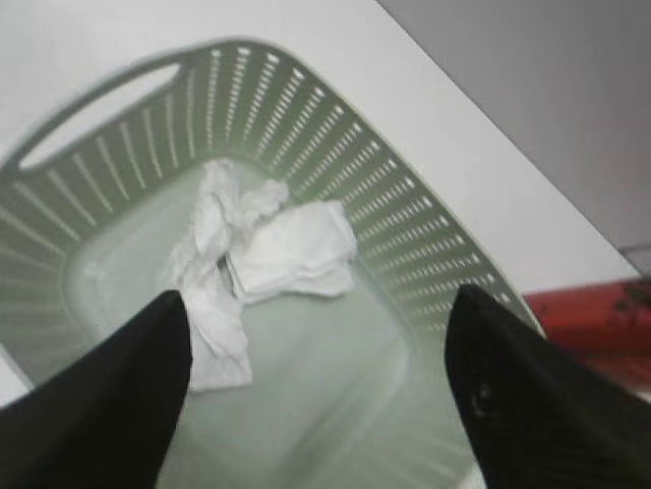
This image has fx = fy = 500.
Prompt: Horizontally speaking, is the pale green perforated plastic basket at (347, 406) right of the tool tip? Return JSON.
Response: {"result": true}

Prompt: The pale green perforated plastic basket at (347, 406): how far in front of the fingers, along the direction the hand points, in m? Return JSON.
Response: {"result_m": 0.157}

